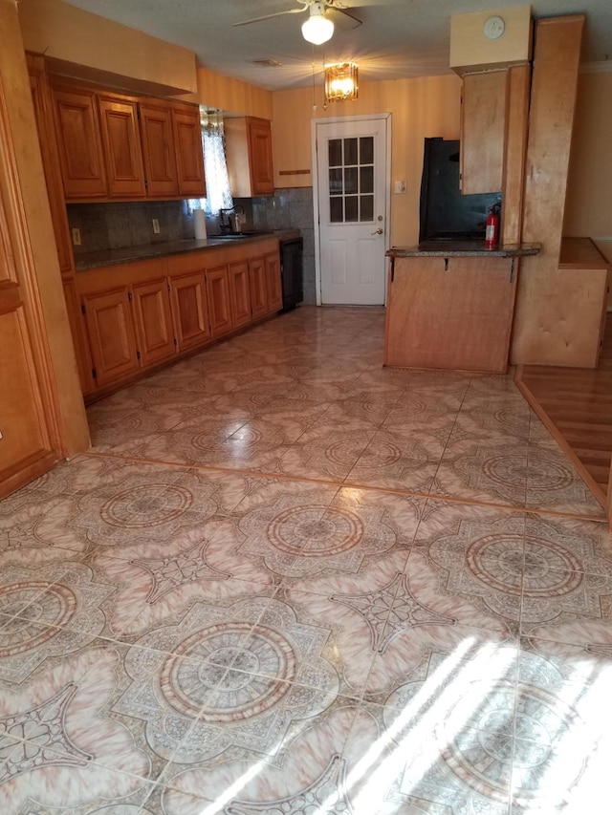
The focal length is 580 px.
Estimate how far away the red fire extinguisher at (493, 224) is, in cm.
434.0
